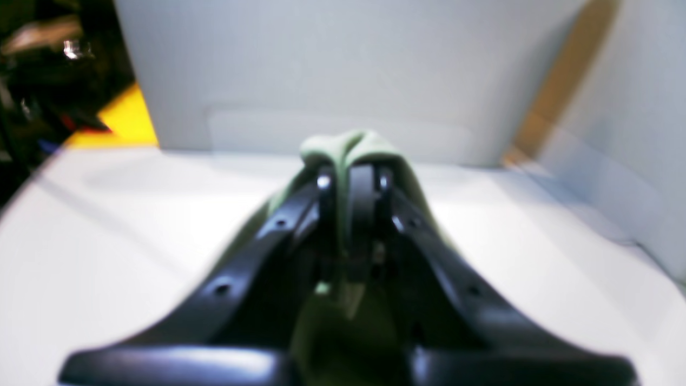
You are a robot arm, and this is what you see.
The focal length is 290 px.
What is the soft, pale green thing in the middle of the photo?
A piece of cloth

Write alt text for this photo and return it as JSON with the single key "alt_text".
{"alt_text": "A black gripper holding green fabric over a white surface, with pale grey panels behind it."}

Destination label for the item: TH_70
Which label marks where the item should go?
The item should go to TH_70.

is pixel x=325, y=95 further away than 20 cm from cam
Reply YES or NO.
YES

How far off is the grey wall at x=320, y=69 from pixel x=17, y=252?
Pixel x=17, y=252 and the grey wall at x=320, y=69 sit about 50.9 cm from each other.

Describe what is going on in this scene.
A black robot gripper is pinching a piece of green fabric above a white surface. Pale grey panels stand behind and to the right, and there is a dark, blurry area with a patch of yellow at the upper left.

